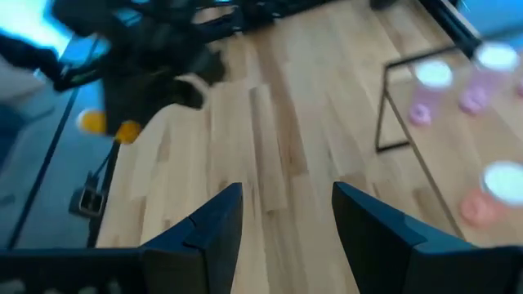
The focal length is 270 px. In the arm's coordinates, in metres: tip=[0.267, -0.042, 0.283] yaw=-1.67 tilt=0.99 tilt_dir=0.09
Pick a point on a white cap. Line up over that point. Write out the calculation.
White cap: pixel (433, 70)
Going straight down, the gripper lands at: (340, 286)
Error right in the picture ≈ 0.112 m
Error up in the picture ≈ 0.134 m
Picture right, in the arm's axes = (cos(yaw), sin(yaw)) = (cos(-1.67), sin(-1.67)) = (-0.099, -0.995)
Picture up, in the arm's axes = (-sin(yaw), cos(yaw)) = (0.995, -0.099)
Move = error right × picture right + error up × picture up = 0.112 × (-0.099, -0.995) + 0.134 × (0.995, -0.099) = (0.122, -0.125) m
Goal = tip + move = (0.267, -0.042) + (0.122, -0.125) = (0.389, -0.167) m
Length of the move = √(0.122² + (-0.125)²) = 0.175 m
Already lined up (within 0.02 m)? 0.175 ≥ 0.02, so no
